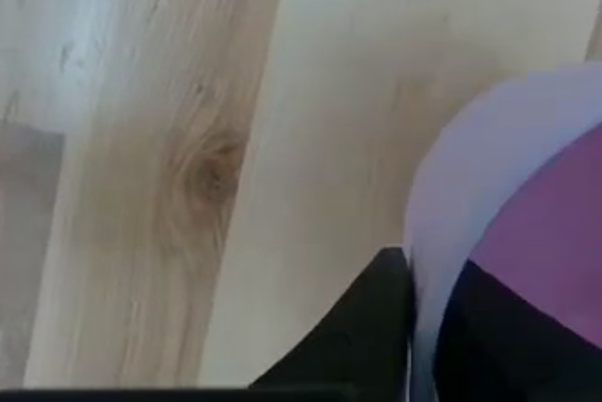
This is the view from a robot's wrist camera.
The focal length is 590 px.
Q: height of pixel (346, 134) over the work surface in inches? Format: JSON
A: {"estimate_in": 0.0}
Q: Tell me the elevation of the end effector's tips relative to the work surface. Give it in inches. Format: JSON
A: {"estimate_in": 2.2}
